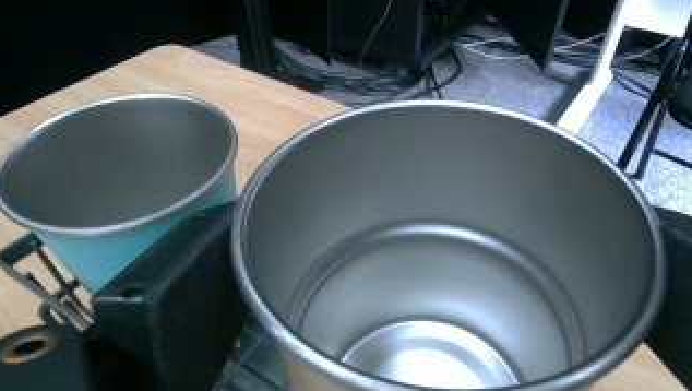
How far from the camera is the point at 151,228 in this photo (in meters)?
0.165

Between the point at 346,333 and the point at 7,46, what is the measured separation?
57.92 inches

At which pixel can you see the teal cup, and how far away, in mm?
[116,184], 231 mm

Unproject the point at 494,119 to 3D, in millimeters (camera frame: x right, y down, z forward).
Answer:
(33, -17, 102)

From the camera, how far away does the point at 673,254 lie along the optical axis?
0.240ft

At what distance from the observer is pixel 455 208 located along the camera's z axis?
12.3 cm

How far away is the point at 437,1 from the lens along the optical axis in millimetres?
1767

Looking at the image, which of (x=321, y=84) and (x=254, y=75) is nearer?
(x=254, y=75)

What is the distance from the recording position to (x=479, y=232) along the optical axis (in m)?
0.124

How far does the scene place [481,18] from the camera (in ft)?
6.608

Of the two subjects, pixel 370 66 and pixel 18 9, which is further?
pixel 370 66

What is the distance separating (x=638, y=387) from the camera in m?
0.265

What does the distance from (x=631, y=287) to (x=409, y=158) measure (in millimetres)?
55

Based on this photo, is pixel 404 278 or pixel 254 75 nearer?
pixel 404 278

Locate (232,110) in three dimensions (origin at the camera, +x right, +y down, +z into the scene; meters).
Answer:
(-0.116, -0.088, 0.506)

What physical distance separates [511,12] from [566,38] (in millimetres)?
316

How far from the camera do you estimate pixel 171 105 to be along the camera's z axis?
22.1cm

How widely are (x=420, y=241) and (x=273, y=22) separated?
1.570m
